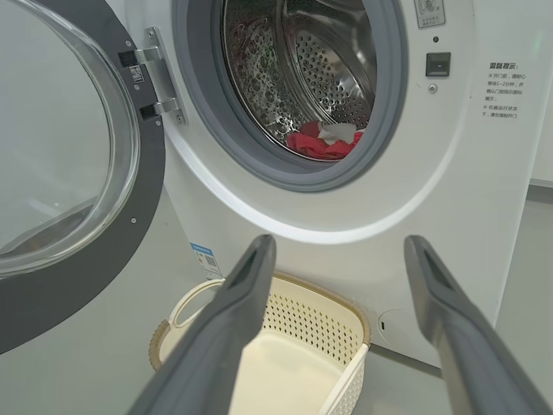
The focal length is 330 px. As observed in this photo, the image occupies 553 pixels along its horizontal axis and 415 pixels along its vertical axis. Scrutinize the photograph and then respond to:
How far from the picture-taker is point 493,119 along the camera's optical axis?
27.8cm

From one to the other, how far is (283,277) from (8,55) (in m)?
0.434

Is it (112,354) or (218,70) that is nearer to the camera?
(218,70)

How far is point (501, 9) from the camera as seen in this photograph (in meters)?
0.246

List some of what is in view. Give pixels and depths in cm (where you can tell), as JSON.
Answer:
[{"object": "washing machine", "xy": [488, 196], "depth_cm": 30.7}, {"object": "clothes", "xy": [324, 143]}, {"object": "hinge", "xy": [156, 74], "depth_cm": 52.6}]

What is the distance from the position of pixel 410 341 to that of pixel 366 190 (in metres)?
0.259

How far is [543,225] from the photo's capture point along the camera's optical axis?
749 millimetres

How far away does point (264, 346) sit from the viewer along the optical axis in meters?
0.599

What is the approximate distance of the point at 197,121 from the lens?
54.3 centimetres

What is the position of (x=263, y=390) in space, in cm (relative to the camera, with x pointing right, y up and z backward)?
(-2.4, -30.1, -52.2)

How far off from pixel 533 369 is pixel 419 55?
510mm

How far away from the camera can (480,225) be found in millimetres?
324

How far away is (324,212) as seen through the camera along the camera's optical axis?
468 mm

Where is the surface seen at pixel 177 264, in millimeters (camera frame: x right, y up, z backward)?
(-262, -154, -912)

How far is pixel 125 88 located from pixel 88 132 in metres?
0.074

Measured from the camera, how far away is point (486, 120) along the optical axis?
0.281m

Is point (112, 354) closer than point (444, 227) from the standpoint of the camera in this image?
No

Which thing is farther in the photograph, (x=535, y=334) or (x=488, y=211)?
(x=535, y=334)
